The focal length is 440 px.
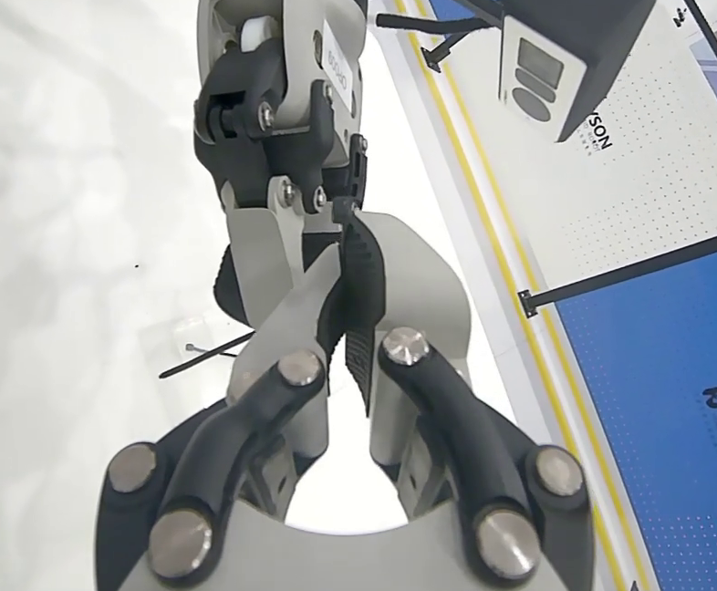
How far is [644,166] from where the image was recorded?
4.547 ft

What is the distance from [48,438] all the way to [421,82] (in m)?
1.760

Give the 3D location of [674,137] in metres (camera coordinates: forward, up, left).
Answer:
(1.310, 0.486, -0.999)

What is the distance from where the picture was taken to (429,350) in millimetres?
83

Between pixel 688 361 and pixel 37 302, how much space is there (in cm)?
190.2

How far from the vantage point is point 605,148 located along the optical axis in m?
1.430

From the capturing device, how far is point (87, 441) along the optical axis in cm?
26.1

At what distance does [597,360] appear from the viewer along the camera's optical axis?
176.8 centimetres

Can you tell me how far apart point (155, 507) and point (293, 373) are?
0.027m

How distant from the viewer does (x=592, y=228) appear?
5.117ft

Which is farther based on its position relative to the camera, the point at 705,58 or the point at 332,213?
the point at 705,58

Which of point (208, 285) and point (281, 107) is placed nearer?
point (281, 107)

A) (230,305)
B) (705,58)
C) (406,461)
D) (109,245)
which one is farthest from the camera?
(705,58)

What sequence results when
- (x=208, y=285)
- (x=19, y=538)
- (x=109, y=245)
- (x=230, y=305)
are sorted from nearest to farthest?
(x=230, y=305) → (x=19, y=538) → (x=109, y=245) → (x=208, y=285)

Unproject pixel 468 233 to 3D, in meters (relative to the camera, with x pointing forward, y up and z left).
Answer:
(1.651, 0.224, -0.400)

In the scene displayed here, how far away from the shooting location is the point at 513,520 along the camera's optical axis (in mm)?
65

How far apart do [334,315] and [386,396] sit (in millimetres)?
28

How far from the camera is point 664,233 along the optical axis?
142.0 cm

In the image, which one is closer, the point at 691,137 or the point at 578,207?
the point at 691,137

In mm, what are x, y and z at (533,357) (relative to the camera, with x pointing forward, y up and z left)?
(1818, -242, -678)

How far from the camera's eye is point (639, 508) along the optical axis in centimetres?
196.9

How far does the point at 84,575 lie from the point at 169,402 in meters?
0.092

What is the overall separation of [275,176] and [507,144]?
1.691 metres
